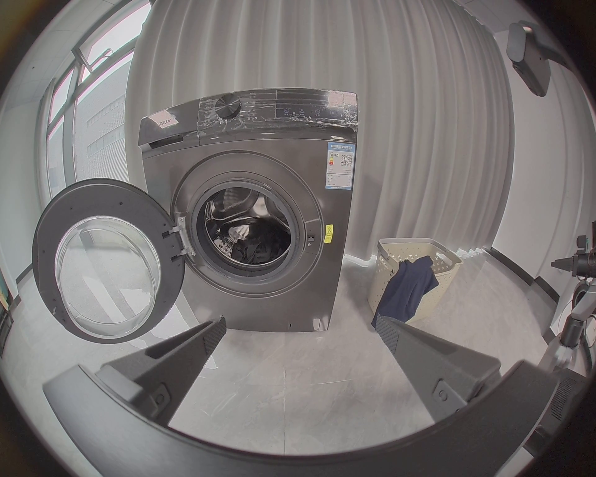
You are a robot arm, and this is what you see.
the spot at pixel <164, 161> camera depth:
33 cm
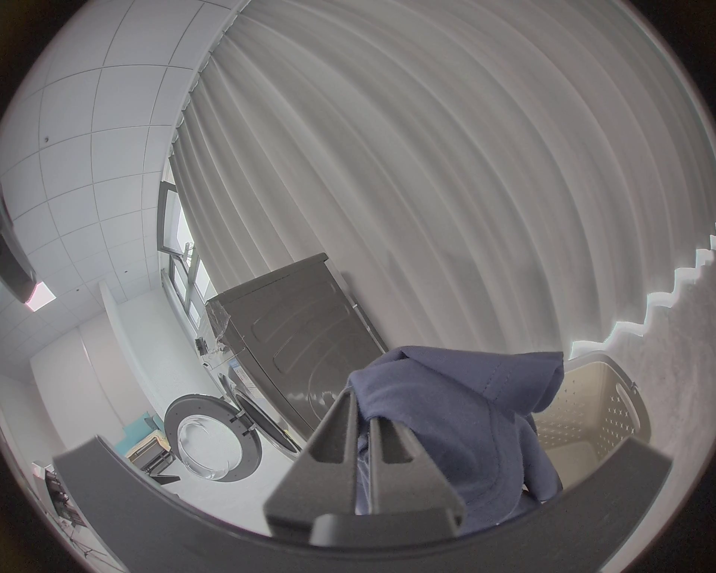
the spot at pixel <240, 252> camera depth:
112 cm
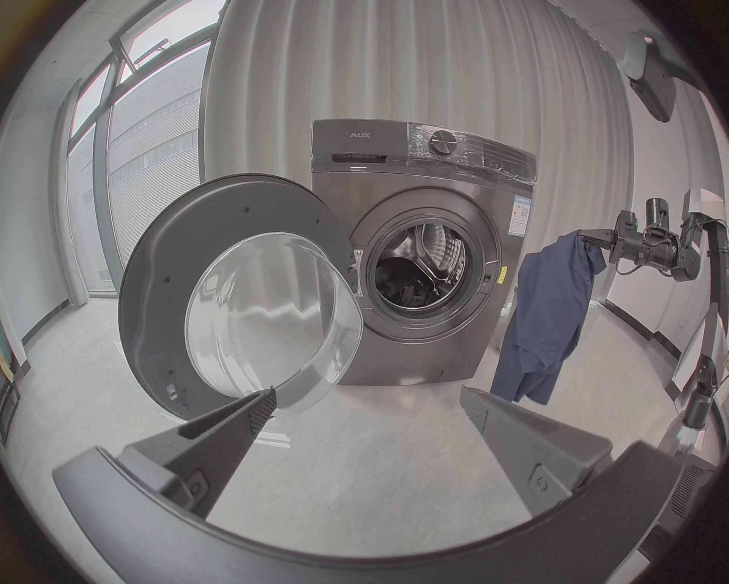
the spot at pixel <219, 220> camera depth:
20 cm
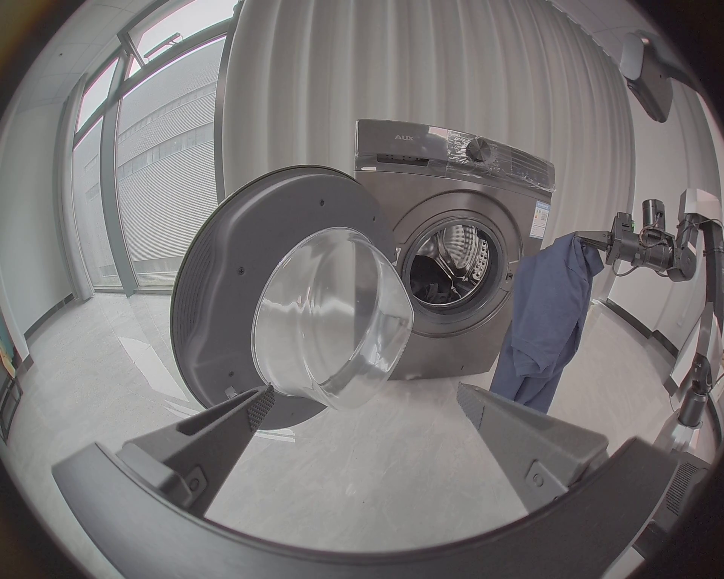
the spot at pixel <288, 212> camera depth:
20 cm
